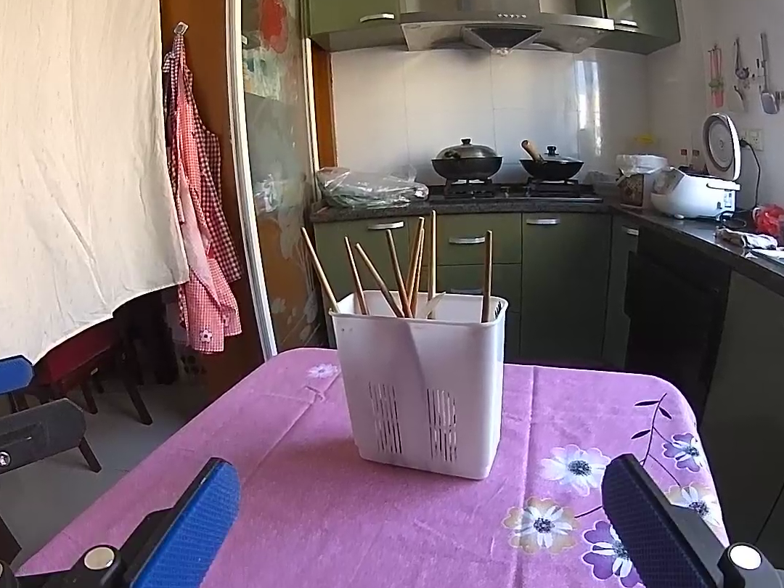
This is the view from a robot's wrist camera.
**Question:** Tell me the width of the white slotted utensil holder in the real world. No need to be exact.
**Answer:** about 5 inches

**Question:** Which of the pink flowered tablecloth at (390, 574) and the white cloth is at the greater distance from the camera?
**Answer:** the white cloth

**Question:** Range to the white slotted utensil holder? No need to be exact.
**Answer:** about 14 inches

